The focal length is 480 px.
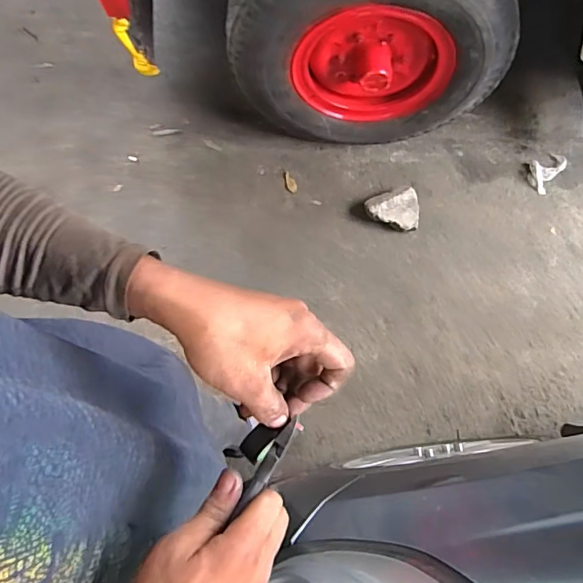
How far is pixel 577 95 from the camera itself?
1751mm

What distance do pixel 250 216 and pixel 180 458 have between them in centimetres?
116.6

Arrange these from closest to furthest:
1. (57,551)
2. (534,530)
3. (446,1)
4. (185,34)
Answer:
(57,551) → (534,530) → (446,1) → (185,34)

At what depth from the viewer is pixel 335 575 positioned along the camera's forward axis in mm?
582

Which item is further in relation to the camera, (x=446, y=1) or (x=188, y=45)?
(x=188, y=45)

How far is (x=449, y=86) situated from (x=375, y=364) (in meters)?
0.835

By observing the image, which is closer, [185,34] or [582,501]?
[582,501]

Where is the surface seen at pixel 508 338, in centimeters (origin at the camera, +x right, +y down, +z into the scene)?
(71.0, 15.4, 148.4)

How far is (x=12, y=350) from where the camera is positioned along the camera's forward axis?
0.325 m

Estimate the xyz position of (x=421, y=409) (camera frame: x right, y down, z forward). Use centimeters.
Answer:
(40.2, 35.6, 141.6)

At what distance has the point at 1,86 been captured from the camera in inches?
71.01

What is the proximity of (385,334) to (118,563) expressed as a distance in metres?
1.179

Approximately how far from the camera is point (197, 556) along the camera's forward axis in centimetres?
32.8

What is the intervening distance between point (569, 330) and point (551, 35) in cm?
104.8

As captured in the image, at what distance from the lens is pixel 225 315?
12.93 inches

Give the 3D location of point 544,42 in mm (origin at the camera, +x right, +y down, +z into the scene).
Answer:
(922, -898, 1625)

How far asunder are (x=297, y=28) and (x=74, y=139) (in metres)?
0.952

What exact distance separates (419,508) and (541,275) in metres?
1.197

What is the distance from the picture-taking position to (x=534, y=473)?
61.7 cm

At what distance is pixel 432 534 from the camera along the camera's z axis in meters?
0.562

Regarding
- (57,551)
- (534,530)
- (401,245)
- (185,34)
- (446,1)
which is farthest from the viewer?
(185,34)

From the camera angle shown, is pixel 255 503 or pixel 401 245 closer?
pixel 255 503

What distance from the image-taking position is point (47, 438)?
298 mm
